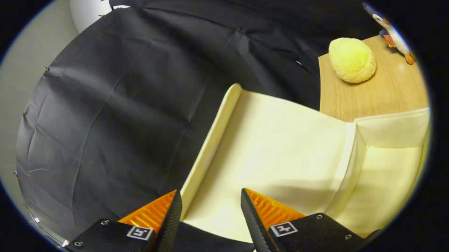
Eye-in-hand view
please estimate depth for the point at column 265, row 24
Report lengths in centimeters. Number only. 58.9
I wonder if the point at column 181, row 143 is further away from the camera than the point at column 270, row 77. nope
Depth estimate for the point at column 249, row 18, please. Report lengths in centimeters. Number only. 56.9
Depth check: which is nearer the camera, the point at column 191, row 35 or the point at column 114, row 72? point at column 114, row 72
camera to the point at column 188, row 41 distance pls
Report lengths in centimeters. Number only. 62.8
